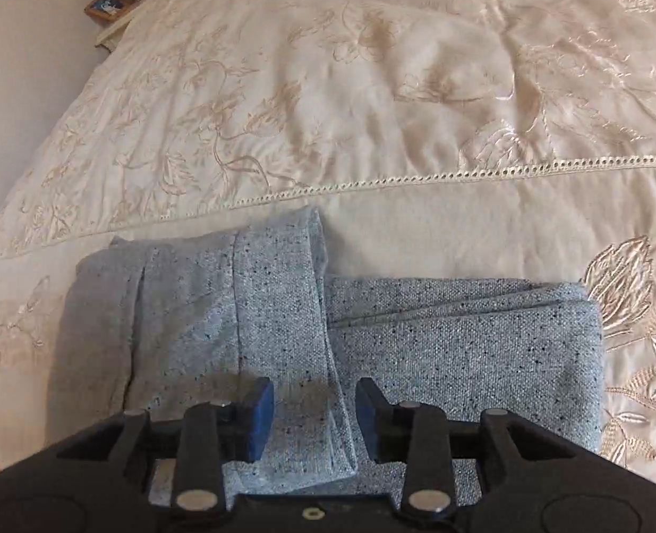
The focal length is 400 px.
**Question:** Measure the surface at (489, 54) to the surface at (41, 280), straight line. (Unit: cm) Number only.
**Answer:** 53.1

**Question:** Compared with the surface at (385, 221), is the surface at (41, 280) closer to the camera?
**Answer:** no

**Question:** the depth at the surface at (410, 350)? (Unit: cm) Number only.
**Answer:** 17.9

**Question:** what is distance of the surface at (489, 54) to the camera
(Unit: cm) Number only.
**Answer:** 25.6

